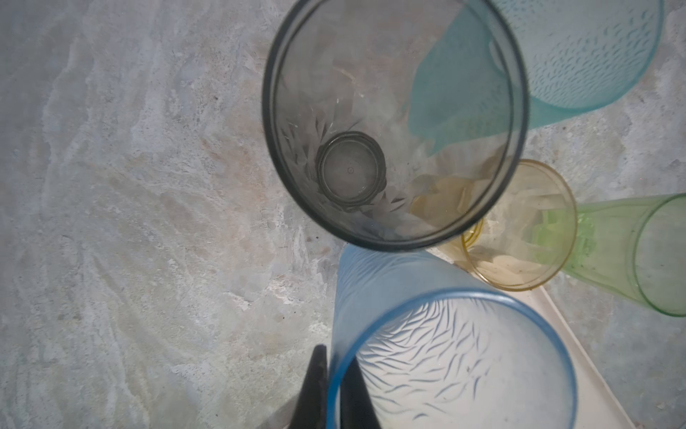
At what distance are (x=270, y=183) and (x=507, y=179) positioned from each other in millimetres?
175

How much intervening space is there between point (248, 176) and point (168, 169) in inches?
2.64

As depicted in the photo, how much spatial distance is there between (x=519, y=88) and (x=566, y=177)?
0.22 metres

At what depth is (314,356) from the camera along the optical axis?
0.09m

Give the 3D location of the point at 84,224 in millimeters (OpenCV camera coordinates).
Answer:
(-214, 5, 203)

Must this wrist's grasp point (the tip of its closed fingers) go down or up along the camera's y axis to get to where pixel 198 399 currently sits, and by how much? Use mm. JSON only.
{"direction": "down", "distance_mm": 103}

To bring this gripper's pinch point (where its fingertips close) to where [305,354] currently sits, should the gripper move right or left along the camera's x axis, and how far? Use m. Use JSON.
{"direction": "left", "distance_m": 0.030}

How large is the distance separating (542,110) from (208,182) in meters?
0.23

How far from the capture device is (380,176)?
21.4cm

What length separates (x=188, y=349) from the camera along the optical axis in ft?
0.70

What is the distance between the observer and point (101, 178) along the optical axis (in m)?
0.20

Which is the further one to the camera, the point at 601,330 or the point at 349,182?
the point at 601,330

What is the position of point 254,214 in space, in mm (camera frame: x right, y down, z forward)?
(-73, -3, 211)

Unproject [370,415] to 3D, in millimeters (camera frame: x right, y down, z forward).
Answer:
(8, 47, 61)

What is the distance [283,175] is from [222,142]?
0.16 metres

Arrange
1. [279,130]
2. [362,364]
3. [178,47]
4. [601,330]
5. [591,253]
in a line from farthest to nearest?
[601,330] → [178,47] → [591,253] → [362,364] → [279,130]

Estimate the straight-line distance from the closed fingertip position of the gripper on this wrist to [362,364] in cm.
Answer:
2.8

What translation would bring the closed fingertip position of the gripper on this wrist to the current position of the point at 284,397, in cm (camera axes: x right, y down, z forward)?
(-4.9, 10.4, 12.6)

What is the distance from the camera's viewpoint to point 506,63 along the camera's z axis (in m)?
0.08

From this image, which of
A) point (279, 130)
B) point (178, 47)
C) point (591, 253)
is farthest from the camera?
point (178, 47)

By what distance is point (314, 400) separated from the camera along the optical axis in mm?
66

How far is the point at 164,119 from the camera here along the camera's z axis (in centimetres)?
20.2

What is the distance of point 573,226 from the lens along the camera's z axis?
0.15 meters

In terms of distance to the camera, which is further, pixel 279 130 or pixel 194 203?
pixel 194 203

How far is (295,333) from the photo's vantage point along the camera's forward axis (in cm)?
21.9

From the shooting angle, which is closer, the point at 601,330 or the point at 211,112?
the point at 211,112

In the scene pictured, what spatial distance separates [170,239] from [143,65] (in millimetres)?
137
